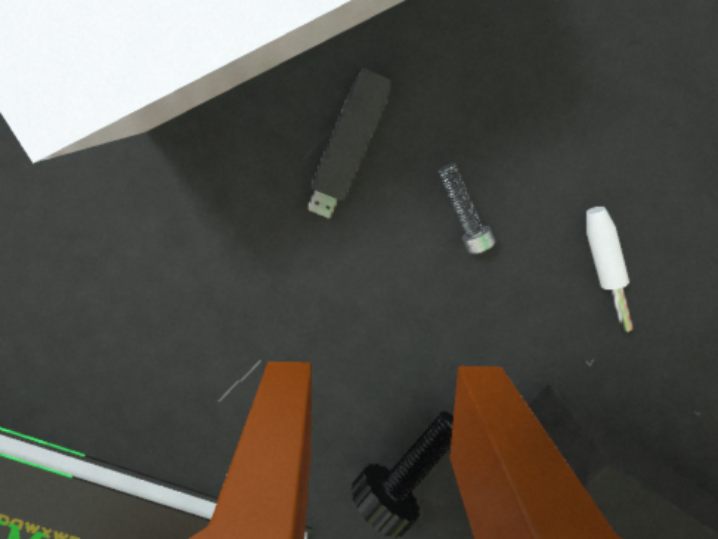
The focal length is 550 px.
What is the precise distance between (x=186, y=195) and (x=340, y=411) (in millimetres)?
92

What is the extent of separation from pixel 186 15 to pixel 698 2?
151 millimetres

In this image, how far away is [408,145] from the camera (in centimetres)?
17.0

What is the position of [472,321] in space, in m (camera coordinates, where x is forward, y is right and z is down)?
(0.191, 0.038, 0.017)

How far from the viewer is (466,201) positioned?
17.0 cm

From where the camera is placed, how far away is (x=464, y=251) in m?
0.183

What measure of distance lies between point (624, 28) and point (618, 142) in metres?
0.033

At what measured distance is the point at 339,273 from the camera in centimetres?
18.2

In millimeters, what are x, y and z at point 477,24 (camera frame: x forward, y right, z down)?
(160, 35, -72)

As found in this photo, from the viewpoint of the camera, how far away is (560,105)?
170 mm

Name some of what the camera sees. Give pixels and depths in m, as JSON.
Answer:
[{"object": "bolt", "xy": [466, 211], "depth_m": 0.171}, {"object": "plug", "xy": [349, 142], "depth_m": 0.163}, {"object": "box", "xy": [655, 499], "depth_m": 0.166}]

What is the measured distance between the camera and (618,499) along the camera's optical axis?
0.166 metres

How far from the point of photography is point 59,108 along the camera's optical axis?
95mm

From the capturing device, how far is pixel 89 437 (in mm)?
195

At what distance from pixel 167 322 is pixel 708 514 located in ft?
0.613
